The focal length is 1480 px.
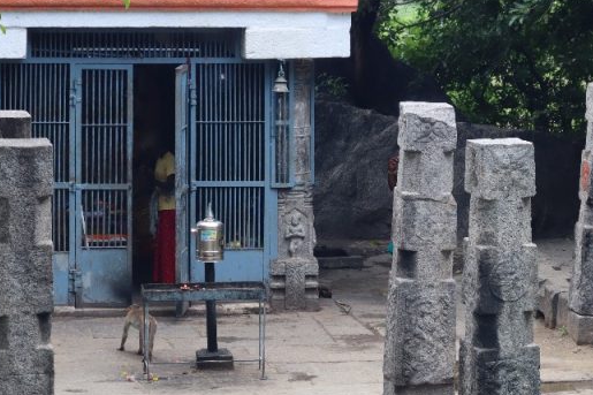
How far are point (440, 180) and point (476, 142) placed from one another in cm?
148

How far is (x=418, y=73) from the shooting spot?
22.9 meters

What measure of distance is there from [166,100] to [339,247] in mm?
2819

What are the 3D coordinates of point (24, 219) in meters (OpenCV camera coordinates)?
(-1.42, 0.11, 7.77)

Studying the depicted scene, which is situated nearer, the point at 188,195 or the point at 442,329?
the point at 442,329

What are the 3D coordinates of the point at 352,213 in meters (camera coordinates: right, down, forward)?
(0.71, 0.20, 18.65)

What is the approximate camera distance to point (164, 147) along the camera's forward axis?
55.8ft

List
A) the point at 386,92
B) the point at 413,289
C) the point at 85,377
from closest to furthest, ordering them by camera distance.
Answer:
the point at 413,289
the point at 85,377
the point at 386,92

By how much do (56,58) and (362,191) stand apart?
5257 mm

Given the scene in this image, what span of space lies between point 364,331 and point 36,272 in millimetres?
6655

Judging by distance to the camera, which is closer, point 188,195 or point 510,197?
point 510,197

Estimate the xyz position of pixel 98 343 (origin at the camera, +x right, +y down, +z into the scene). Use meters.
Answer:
(-1.80, 1.33, 13.49)

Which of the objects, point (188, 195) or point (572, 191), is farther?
point (572, 191)

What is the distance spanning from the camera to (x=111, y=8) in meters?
14.3

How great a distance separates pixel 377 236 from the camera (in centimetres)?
1862

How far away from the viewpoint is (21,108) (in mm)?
14683

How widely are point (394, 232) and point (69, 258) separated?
5388 millimetres

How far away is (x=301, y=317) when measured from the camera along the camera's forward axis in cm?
1475

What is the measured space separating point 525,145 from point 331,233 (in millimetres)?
10271

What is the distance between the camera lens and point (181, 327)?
1426cm

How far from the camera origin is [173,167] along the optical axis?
15.6 meters

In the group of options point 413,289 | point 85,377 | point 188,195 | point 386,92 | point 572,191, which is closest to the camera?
point 413,289

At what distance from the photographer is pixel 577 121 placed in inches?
1015
